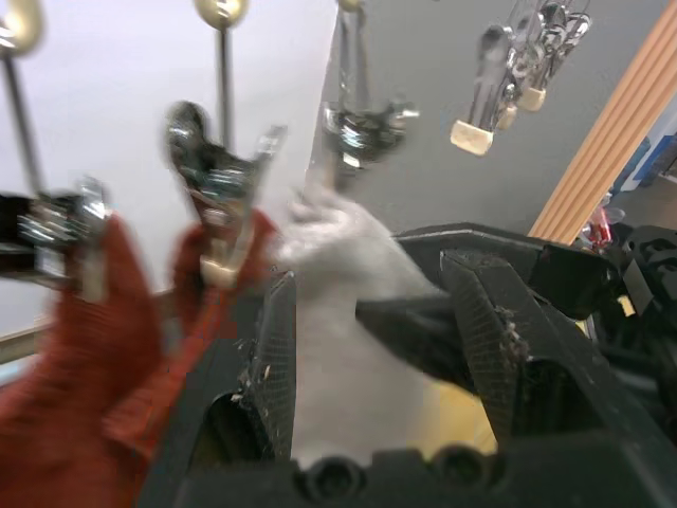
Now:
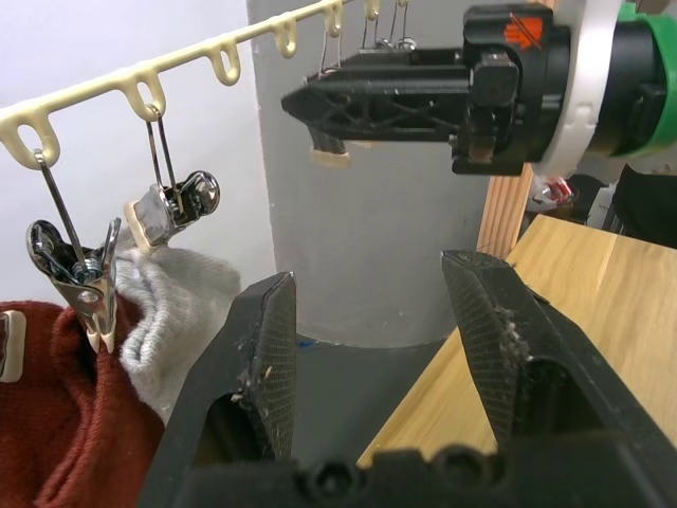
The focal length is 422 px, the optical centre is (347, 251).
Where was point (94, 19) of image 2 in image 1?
out of view
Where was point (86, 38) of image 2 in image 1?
out of view
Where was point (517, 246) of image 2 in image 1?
hidden
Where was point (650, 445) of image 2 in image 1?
on the gripper
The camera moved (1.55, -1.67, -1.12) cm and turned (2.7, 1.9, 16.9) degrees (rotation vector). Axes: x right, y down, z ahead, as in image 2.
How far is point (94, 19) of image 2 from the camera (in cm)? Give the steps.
In image 1: out of view, so can't triangulate
Depth by eye ~ 57.0 cm
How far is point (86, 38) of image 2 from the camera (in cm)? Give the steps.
In image 1: out of view, so can't triangulate
Depth by eye ~ 57.4 cm
